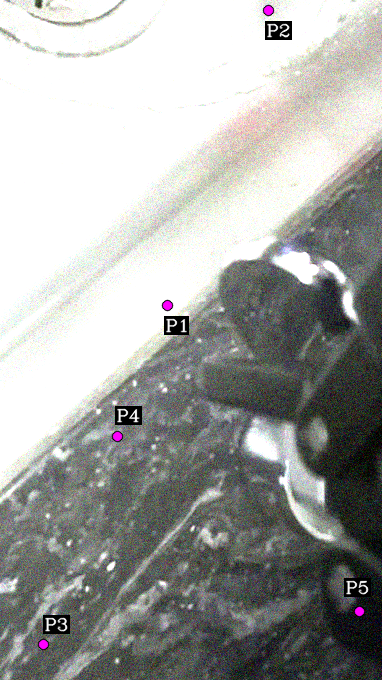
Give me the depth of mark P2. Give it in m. 0.413 metres
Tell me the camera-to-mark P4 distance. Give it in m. 0.244 metres
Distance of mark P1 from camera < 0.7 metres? yes
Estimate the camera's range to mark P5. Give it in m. 0.106 metres
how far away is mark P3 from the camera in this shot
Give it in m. 0.240 metres
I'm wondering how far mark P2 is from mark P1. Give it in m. 0.202 metres
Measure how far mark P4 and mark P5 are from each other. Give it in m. 0.144 metres
